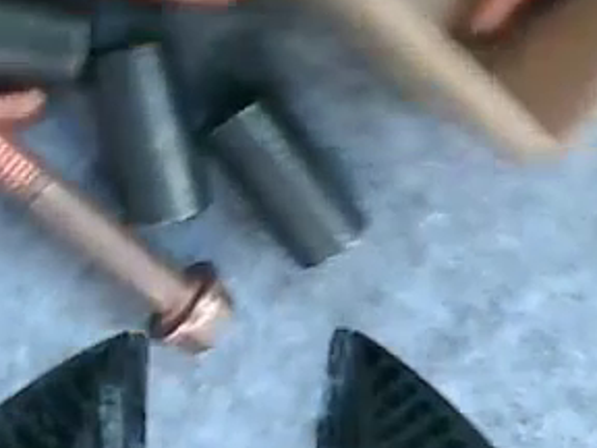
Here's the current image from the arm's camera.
Prompt: Identify the one closer to the camera: the spot at pixel <73, 196> or the spot at pixel <309, 384>.
Response: Between the spot at pixel <73, 196> and the spot at pixel <309, 384>, the one more in the foreground is the spot at pixel <73, 196>.

Prompt: what depth is the loose bolts near <61, 200> at
I need it in millimetres.
Response: The loose bolts near <61, 200> appear at a camera distance of 172 millimeters.

Prompt: Estimate the distance from the camera to the spot at pixel <21, 227>. I need it in millimetres.
Response: From the viewpoint of this photo, the spot at pixel <21, 227> is 184 millimeters away.

Prompt: Are the camera and the spot at pixel <237, 193> more than 300 millimeters apart?
Response: No

Prompt: How far from the loose bolts near <61, 200> is the spot at pixel <21, 227>? I need it in millimetres.
Response: Straight-line distance, the spot at pixel <21, 227> to the loose bolts near <61, 200>: 17 millimeters.

Prompt: How far back from the lens is the spot at pixel <7, 281>? I need it in millimetres.
Response: The depth of the spot at pixel <7, 281> is 187 millimeters.

Prompt: What's the distance from my viewpoint to the spot at pixel <137, 247>? I need it in millimetres.
Response: The spot at pixel <137, 247> lies at roughly 179 millimeters from the camera.

Prompt: Find the distance between the spot at pixel <25, 357> and the camera. I need it in millimetres.
Response: The distance from the camera to the spot at pixel <25, 357> is 191 millimeters.

